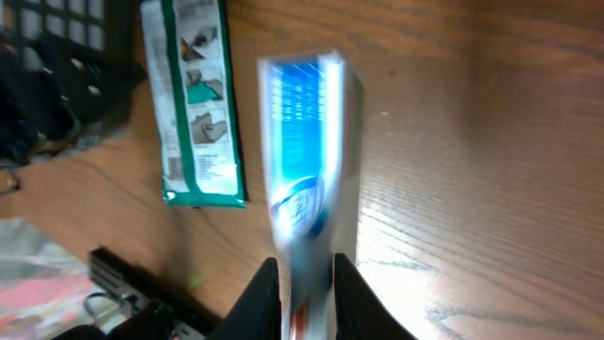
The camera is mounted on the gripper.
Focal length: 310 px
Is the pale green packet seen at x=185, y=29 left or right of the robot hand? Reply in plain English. Should be left.
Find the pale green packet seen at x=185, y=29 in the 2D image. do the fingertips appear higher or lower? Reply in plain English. The fingertips are lower in the 2D image.
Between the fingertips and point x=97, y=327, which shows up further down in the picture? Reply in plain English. Point x=97, y=327 is further down in the picture.
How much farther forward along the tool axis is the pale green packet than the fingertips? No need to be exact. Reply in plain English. Looks like 30 cm.
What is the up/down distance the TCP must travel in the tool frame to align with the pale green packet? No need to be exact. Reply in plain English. Nudge it 7 cm up.
